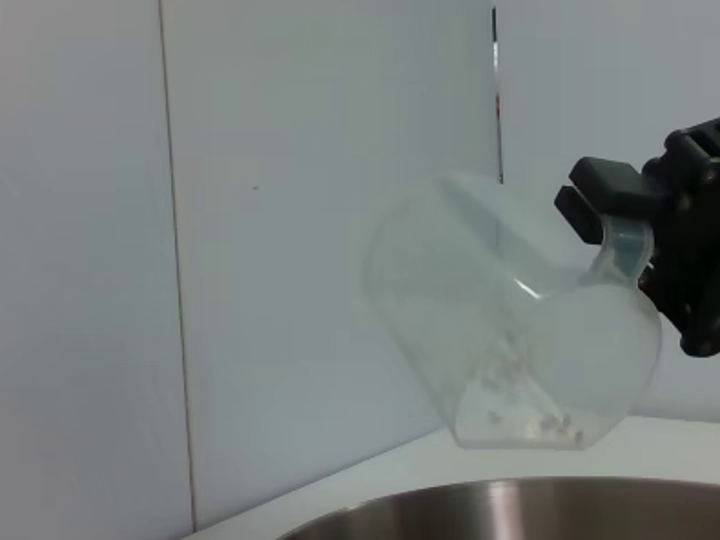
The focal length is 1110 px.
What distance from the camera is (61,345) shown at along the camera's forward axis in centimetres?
59.5

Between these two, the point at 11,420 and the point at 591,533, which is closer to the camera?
the point at 591,533

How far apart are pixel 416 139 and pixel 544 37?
162mm

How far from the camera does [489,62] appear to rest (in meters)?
0.975

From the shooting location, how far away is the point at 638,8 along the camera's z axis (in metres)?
0.901

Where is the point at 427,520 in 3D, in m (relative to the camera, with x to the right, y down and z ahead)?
(0.025, 0.094, 0.420)

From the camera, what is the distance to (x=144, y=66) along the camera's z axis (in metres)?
0.647

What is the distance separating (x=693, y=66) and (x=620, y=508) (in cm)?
54.3

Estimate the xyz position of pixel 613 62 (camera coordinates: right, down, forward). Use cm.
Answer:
(20.4, -16.8, 91.8)

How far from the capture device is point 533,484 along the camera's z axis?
1.412ft

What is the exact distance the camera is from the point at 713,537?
1.327ft

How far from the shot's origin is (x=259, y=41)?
73.0 cm

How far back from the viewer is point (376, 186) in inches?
33.00

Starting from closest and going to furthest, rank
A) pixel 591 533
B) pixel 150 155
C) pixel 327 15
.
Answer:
pixel 591 533 → pixel 150 155 → pixel 327 15

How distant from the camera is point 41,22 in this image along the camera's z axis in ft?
1.919

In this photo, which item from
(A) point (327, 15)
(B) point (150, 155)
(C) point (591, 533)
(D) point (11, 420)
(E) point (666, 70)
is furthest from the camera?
(E) point (666, 70)

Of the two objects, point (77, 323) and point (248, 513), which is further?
point (248, 513)

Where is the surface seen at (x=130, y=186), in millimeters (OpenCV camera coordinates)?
(-133, -48, 637)

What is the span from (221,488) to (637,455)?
0.977ft

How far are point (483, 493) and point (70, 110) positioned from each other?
1.044 ft

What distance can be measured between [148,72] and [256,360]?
0.658 ft

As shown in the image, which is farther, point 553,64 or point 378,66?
point 553,64

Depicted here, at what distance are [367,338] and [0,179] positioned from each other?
1.110ft
